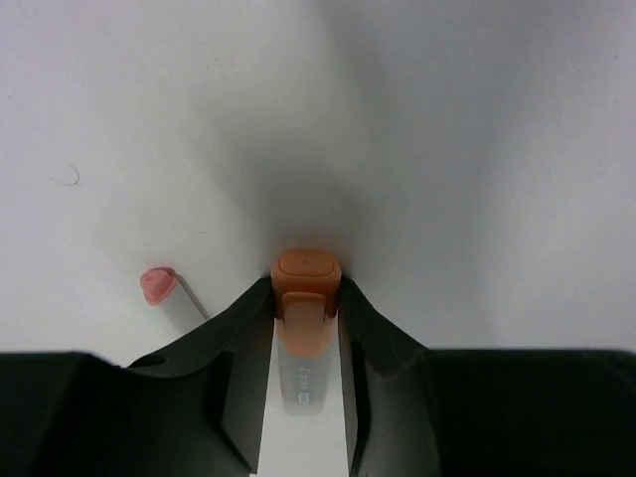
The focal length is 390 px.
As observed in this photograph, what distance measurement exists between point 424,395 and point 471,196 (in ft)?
0.311

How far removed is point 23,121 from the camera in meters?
0.103

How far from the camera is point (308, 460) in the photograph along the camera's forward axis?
1.025 ft

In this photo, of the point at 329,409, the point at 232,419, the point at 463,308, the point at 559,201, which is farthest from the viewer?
the point at 329,409

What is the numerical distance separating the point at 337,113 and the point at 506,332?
13.0cm

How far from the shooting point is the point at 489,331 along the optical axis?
0.173m

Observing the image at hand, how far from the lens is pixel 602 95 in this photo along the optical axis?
96 millimetres

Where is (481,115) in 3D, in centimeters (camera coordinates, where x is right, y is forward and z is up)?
(4.1, 10.0, 3.2)

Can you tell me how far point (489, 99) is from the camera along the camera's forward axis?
9.7cm

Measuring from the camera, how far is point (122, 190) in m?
0.119

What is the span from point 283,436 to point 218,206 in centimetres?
21.2

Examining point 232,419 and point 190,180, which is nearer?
point 232,419

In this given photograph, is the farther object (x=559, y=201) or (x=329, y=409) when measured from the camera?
(x=329, y=409)

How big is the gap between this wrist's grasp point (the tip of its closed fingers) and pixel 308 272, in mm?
22

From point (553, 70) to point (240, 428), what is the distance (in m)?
0.110

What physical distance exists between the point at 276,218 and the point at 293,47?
54 millimetres

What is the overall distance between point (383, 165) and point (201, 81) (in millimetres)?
53

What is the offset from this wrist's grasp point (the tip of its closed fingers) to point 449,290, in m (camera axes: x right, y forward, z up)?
(0.057, 0.003, -0.002)

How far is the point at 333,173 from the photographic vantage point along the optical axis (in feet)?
0.373

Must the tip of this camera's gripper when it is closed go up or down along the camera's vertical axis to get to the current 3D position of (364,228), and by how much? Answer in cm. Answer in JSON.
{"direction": "up", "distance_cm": 2.2}

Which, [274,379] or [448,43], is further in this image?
[274,379]

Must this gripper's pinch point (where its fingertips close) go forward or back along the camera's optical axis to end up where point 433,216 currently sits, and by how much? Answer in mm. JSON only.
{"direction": "back", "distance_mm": 24}

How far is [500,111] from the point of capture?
0.099m

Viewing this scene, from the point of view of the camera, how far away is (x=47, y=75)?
0.309ft

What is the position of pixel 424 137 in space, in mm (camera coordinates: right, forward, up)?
(28, 105, 27)

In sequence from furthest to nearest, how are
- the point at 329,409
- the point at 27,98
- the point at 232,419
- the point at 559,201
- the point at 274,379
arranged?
the point at 329,409, the point at 274,379, the point at 559,201, the point at 27,98, the point at 232,419

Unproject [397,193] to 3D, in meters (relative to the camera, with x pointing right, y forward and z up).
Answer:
(0.023, 0.119, 0.014)
